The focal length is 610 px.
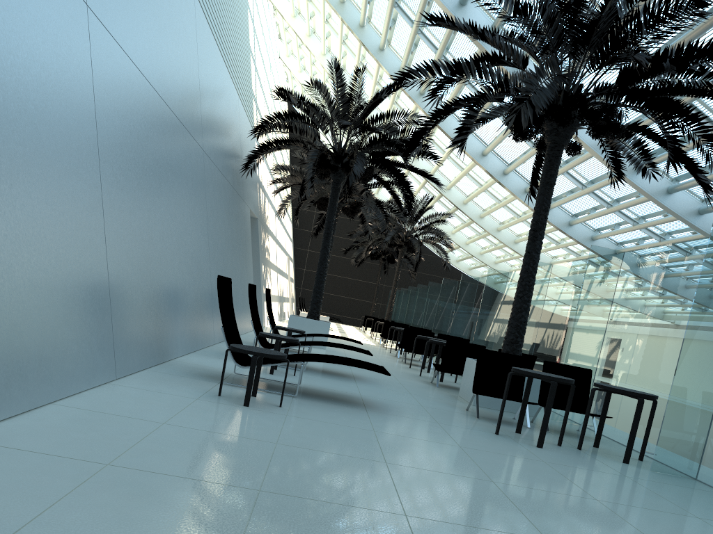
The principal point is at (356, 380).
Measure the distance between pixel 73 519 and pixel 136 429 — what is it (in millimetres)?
1636

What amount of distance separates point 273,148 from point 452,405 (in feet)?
28.4

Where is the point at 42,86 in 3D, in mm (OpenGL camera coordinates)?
(-2257, 2113, -4368)

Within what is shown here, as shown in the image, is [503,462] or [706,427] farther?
[706,427]

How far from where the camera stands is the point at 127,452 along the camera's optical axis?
3543 millimetres

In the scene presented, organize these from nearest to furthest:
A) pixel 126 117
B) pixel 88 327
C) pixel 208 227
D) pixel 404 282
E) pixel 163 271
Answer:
pixel 88 327 → pixel 126 117 → pixel 163 271 → pixel 208 227 → pixel 404 282

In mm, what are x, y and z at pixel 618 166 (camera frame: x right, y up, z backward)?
(4615, 3760, -10688)

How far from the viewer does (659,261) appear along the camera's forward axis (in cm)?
790

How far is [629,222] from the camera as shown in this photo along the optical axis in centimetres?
1806

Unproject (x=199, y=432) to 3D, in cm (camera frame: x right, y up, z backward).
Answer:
(-112, -37, -434)

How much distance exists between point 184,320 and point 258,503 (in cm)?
587

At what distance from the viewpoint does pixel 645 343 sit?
7845 mm

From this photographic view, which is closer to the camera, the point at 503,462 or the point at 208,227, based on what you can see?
the point at 503,462

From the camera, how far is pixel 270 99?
24.6m

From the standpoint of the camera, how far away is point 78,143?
16.3ft

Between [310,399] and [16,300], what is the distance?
337 cm

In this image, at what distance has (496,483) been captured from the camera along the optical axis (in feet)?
14.8

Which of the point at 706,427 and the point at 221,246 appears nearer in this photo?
the point at 706,427

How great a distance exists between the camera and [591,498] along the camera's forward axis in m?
4.62

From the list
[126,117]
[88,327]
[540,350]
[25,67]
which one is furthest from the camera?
[540,350]

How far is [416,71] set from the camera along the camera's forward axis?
8923 mm

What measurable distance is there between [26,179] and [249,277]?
39.0 feet

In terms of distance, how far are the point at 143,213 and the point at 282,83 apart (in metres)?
30.0
